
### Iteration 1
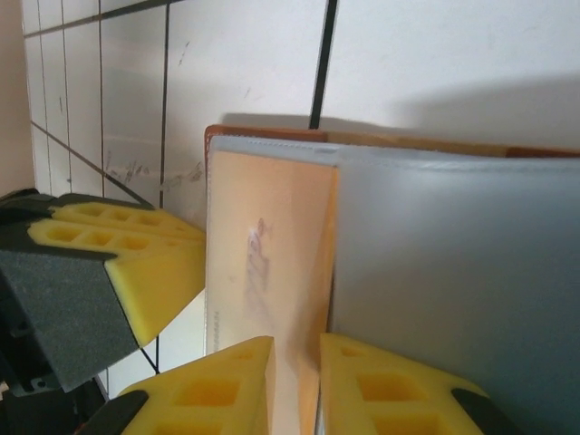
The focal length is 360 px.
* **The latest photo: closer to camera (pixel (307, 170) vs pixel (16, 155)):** pixel (307, 170)

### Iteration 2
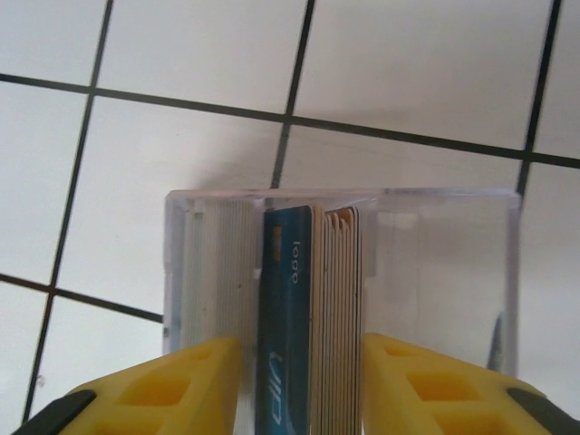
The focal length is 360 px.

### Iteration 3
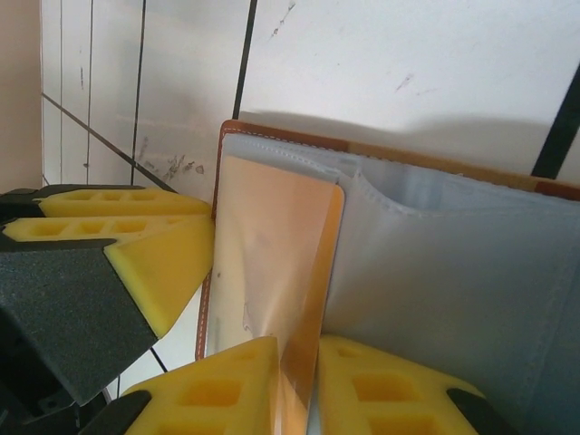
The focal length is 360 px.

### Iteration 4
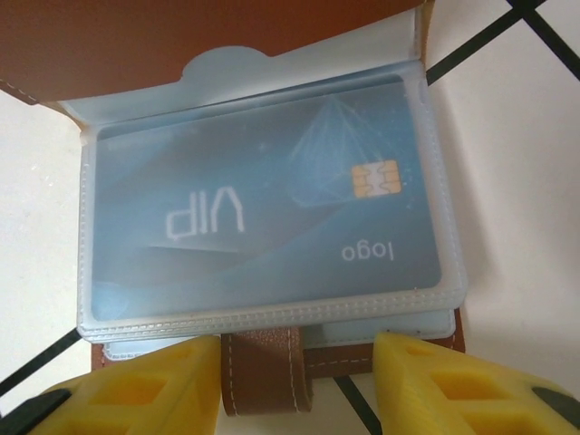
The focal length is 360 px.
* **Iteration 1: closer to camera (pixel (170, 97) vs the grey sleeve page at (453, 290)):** the grey sleeve page at (453, 290)
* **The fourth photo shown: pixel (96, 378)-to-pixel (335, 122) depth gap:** 23 mm

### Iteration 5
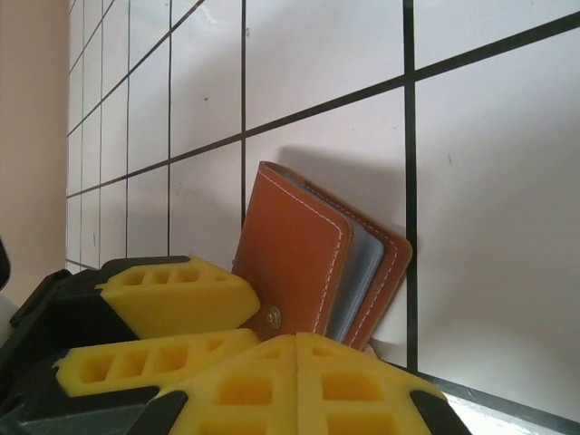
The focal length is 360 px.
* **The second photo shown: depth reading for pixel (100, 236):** 171 mm
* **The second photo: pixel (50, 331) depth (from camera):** 173 mm
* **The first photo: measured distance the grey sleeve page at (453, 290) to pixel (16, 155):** 589 mm
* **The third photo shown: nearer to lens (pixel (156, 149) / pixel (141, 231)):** pixel (141, 231)
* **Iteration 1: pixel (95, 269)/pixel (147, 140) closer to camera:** pixel (95, 269)
